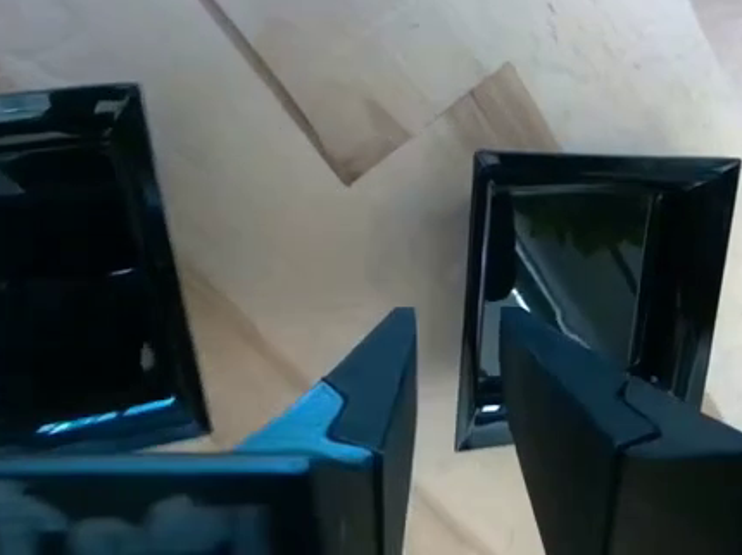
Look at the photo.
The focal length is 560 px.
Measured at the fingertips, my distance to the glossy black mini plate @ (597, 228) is 4.0 cm.
